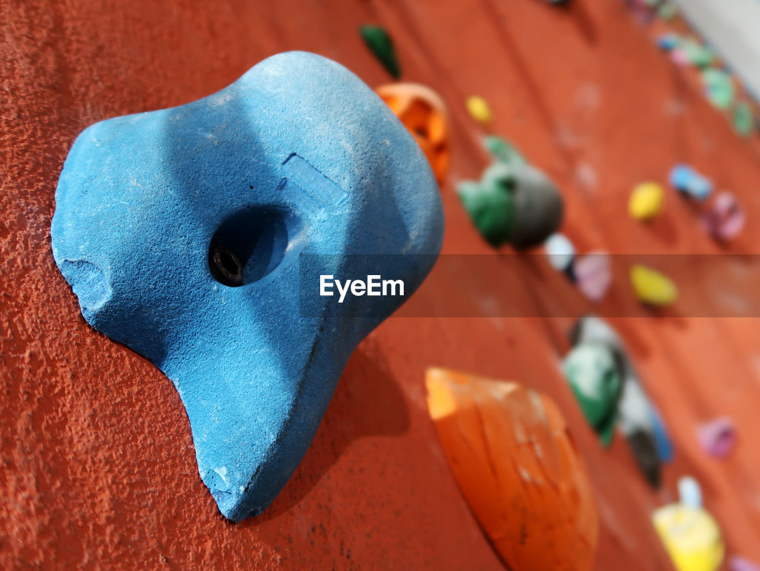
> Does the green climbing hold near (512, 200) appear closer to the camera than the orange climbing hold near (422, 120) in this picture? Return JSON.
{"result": false}
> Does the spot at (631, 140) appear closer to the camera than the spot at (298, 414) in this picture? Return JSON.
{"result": false}
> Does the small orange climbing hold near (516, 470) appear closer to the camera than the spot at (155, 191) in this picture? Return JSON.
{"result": false}
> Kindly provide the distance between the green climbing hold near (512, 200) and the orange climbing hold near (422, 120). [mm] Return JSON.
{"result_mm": 132}
